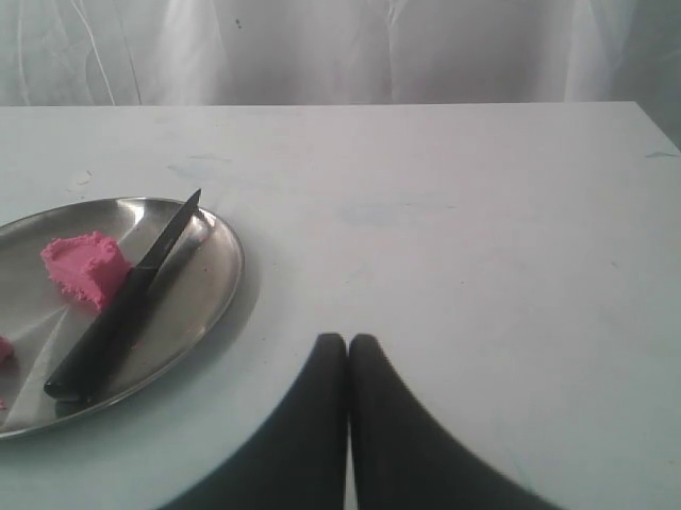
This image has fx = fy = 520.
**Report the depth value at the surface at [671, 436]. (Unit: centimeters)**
27.6

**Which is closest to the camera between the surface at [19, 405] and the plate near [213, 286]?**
surface at [19, 405]

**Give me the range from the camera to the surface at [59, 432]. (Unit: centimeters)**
29.8

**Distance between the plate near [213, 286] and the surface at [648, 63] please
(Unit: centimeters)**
60.9

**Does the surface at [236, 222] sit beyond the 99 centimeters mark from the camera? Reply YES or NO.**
NO

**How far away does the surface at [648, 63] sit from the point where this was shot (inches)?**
26.2

